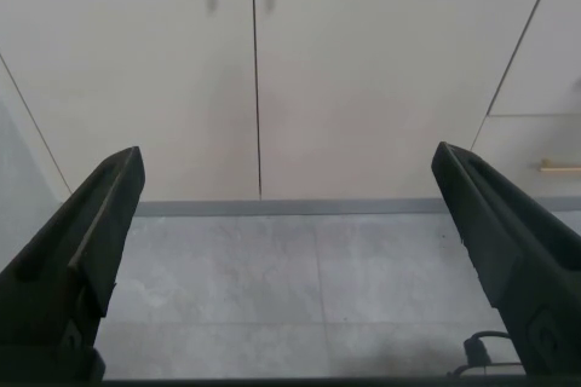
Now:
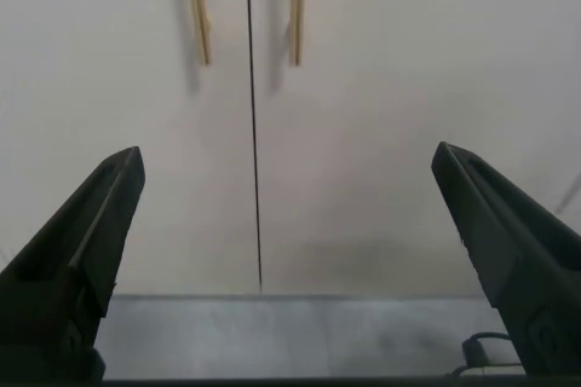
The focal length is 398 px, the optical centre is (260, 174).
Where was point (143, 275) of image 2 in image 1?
[168, 173]
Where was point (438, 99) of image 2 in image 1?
[379, 15]
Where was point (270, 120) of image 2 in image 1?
[265, 30]
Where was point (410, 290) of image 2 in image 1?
[377, 194]
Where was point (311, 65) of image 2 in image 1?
out of view
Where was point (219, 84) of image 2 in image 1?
[231, 0]
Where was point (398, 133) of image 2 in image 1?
[354, 42]
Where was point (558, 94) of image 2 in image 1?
[460, 12]
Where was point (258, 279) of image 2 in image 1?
[256, 179]
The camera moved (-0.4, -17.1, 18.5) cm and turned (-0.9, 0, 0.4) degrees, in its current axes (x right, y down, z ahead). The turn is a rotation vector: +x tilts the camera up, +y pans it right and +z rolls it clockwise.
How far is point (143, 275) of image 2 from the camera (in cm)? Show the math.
In image 1: (168, 173)
Lens distortion: small
With the camera's turn undone = (168, 173) rotated by (0.9, 0, -0.4) degrees = (168, 167)
Parallax in y = 167 - 275 = -108 px
Pixels from centre = 167 - 174 = -7 px
Depth = (focal length * move down - pixels from centre * move ahead) / parallax = (398 * (-17.1) - (-7) * 18.5) / (-108) = (-6805.8 - (-129.5)) / (-108) = -6676.3 / (-108) = 61.8 cm
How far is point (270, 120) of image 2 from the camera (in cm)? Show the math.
In image 1: (265, 30)
Lens distortion: small
With the camera's turn undone = (265, 30) rotated by (0.9, 0, -0.4) degrees = (264, 23)
Parallax in y = 23 - 120 = -97 px
Pixels from centre = 23 - 174 = -151 px
Depth = (focal length * move down - pixels from centre * move ahead) / parallax = (398 * (-17.1) - (-151) * 18.5) / (-97) = (-6805.8 - (-2793.5)) / (-97) = -4012.3 / (-97) = 41.4 cm
